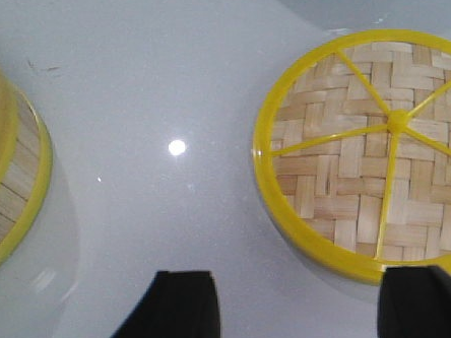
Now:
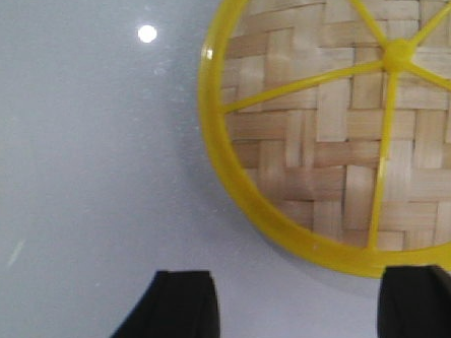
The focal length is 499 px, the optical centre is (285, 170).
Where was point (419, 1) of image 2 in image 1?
[413, 90]
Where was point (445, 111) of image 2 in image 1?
[432, 162]
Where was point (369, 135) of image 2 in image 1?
[377, 174]
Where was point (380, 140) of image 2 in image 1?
[385, 178]
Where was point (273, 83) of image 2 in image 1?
[309, 137]
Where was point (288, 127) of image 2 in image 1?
[319, 166]
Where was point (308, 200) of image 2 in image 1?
[331, 219]
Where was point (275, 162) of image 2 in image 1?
[308, 191]
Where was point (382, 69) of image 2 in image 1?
[387, 130]
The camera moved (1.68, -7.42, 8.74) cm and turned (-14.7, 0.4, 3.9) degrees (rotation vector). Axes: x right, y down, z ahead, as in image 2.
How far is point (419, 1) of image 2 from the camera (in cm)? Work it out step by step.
Same point in image 1: (413, 90)
Lens distortion: small
Corrected for the turn = (413, 90) rotated by (14.7, -0.4, -3.9) degrees = (409, -59)
Disparity in y = -59 − 1 = -60 px
Pixels from centre = -59 − 170 = -229 px
Depth = (focal length × move down − pixels from centre × move ahead) ÷ disparity = (499 × (-7.42) − (-229) × 8.74) ÷ (-60) = (-3702.58 − (-2001.46)) ÷ (-60) = -1701.12 ÷ (-60) = 28.4 cm
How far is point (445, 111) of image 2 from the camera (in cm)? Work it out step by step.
Same point in image 1: (432, 162)
Lens distortion: small
Corrected for the turn = (432, 162) rotated by (14.7, -0.4, -3.9) degrees = (429, 20)
Disparity in y = 20 − 111 = -91 px
Pixels from centre = 20 − 170 = -150 px
Depth = (focal length × move down − pixels from centre × move ahead) ÷ disparity = (499 × (-7.42) − (-150) × 8.74) ÷ (-91) = (-3702.58 − (-1311)) ÷ (-91) = -2391.58 ÷ (-91) = 26.3 cm
